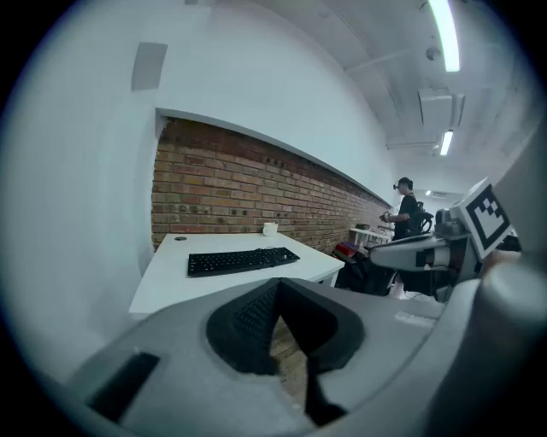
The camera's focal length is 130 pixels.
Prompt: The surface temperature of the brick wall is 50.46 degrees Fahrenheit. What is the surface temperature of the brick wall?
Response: 50.46 degrees Fahrenheit

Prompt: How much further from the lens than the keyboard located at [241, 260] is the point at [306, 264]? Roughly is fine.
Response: 9 cm.

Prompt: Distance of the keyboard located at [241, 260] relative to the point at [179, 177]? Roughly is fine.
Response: 61 cm.

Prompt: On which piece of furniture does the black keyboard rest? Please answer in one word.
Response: Desk

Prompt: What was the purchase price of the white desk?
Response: The photo cannot show this.

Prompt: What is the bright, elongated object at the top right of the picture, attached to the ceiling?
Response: A ceiling light

